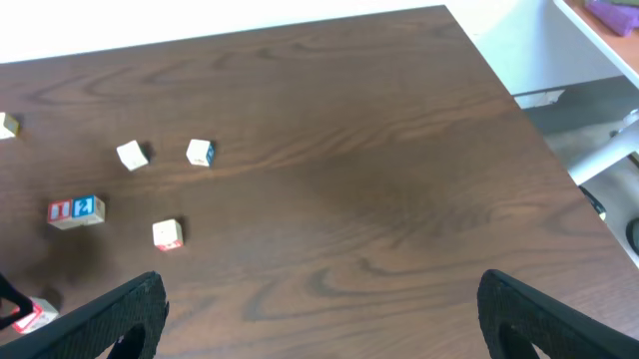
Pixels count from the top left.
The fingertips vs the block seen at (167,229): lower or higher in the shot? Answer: In the shot, the fingertips appear lower than the block seen at (167,229).
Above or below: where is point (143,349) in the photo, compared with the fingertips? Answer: In the photo, point (143,349) is below the fingertips.
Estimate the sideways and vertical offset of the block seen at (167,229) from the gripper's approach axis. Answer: Go 20.8 cm to the left and 17.9 cm down.
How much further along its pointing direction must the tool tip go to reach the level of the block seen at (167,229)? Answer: I'd say 30.2 cm.
